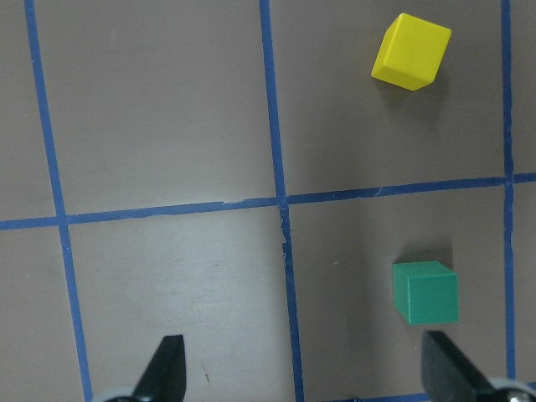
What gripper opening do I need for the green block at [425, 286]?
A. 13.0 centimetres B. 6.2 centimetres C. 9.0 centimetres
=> B
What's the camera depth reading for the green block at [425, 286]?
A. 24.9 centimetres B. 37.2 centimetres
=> B
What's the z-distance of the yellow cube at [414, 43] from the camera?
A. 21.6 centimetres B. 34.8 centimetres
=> B
